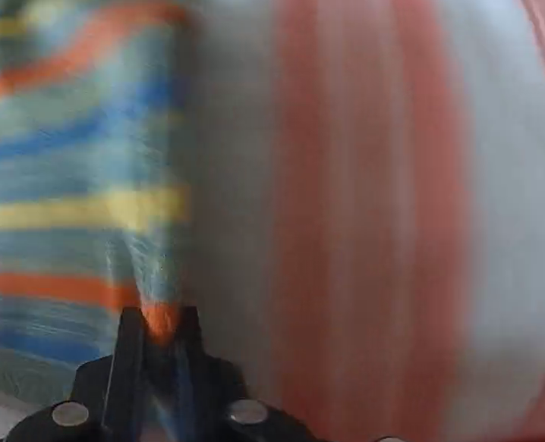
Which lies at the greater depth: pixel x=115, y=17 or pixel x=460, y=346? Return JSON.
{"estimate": "pixel x=115, y=17"}

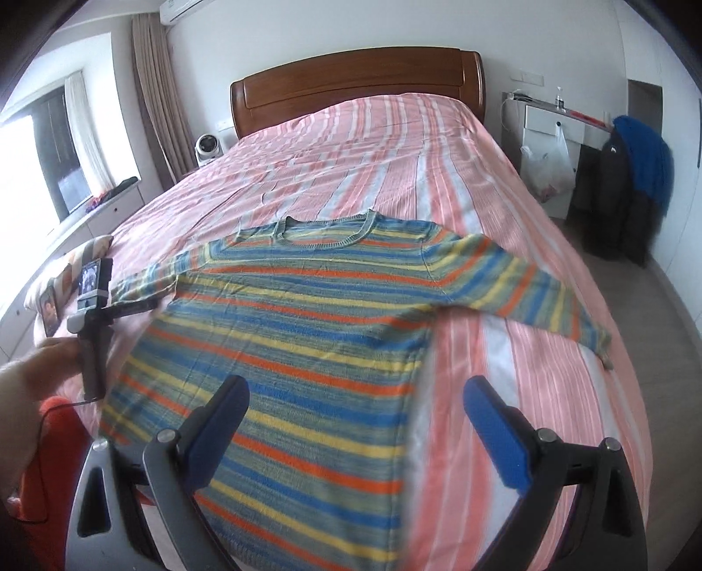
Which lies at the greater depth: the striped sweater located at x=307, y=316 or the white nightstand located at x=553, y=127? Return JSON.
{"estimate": "white nightstand"}

